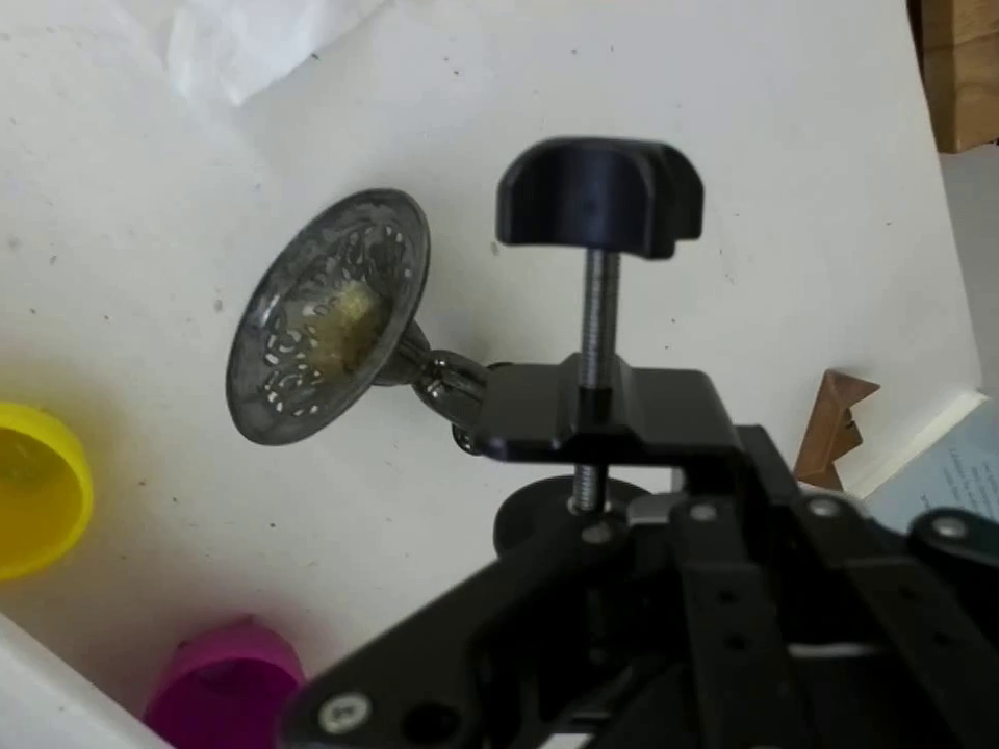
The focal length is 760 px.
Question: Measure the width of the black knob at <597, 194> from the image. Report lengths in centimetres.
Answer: 1.8 centimetres

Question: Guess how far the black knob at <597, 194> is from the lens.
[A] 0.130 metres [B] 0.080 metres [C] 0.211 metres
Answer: [A]

